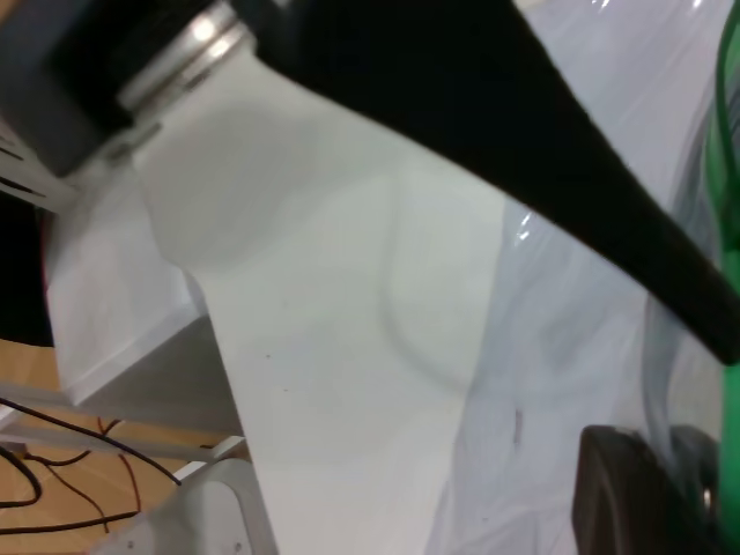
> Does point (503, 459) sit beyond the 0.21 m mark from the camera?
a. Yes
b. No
a
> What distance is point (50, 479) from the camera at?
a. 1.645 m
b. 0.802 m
a
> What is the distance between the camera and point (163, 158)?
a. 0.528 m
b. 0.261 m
a
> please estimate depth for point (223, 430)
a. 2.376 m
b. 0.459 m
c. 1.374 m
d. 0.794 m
c
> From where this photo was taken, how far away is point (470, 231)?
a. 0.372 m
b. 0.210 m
a
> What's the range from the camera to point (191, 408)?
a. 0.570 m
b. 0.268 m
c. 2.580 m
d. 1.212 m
d
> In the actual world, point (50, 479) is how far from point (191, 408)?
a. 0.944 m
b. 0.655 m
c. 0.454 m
b
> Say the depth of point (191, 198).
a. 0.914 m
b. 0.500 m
b
